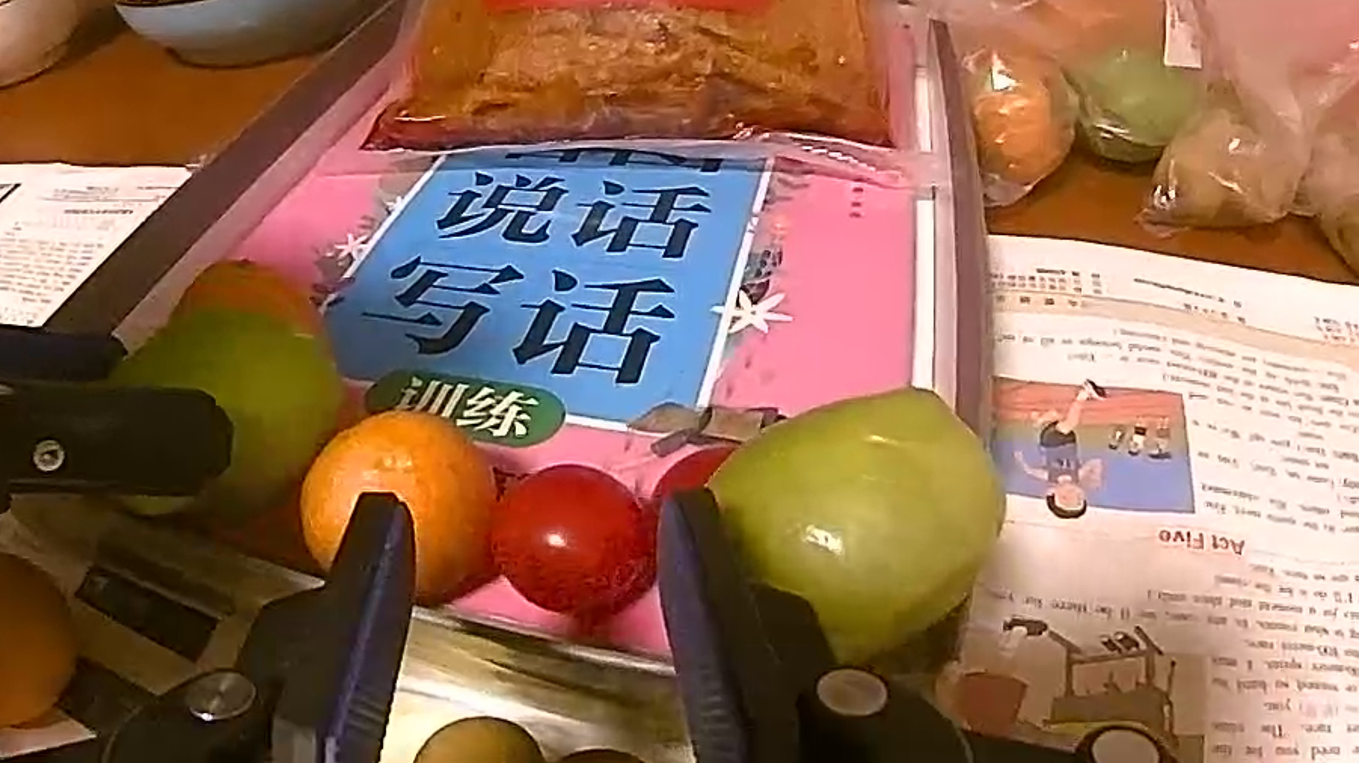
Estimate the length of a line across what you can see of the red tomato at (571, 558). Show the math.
Real span ≈ 2.8 cm
Edges: (571, 466), (571, 615)
Span in the image = 615 - 466 = 149 px
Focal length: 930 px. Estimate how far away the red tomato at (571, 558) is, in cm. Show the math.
Distance from the camera = focal length * real span / span in the image = 930 * 2.8 / 149 = 17.5 cm
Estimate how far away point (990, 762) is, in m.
0.07
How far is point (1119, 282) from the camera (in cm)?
23.5
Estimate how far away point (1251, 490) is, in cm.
17.2
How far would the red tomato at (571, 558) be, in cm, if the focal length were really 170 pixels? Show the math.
Distance from the camera = focal length * real span / span in the image = 170 * 2.8 / 149 = 3.2 cm
